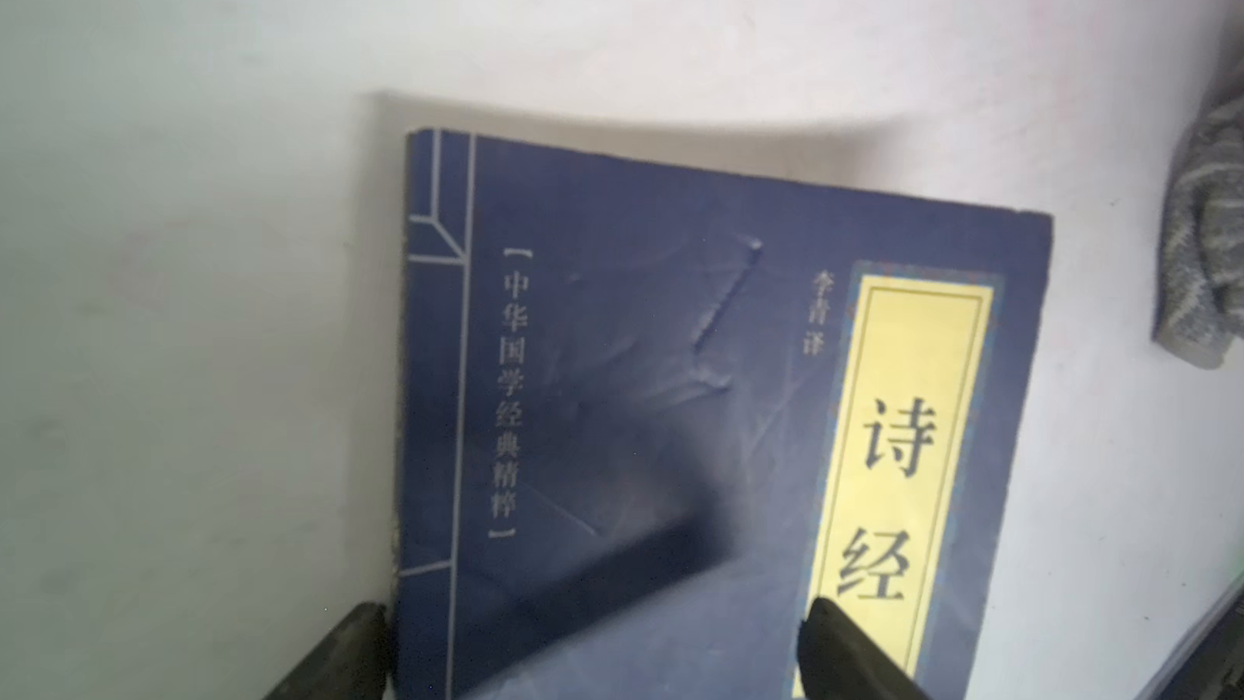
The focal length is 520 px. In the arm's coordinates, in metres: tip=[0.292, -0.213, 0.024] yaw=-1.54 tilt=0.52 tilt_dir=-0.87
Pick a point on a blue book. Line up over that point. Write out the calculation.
Blue book: at (669, 358)
Where the gripper would land: (601, 626)
Gap right in the picture ≈ 0.010 m
Gap up in the picture ≈ 0.047 m
Picture right, in the arm's axes = (cos(yaw), sin(yaw)) = (cos(-1.54), sin(-1.54)) = (0.031, -1.000)
Picture up, in the arm's axes = (-sin(yaw), cos(yaw)) = (1.000, 0.031)
Move = gap right × picture right + gap up × picture up = 0.010 × (0.031, -1.000) + 0.047 × (1.000, 0.031) = (0.047, -0.009) m
New position = tip + move = (0.292, -0.213) + (0.047, -0.009) = (0.339, -0.222) m
Distance to move = √(0.047² + (-0.009)²) = 0.048 m
Already lined up (within 0.02 m)? 0.048 ≥ 0.02, so no
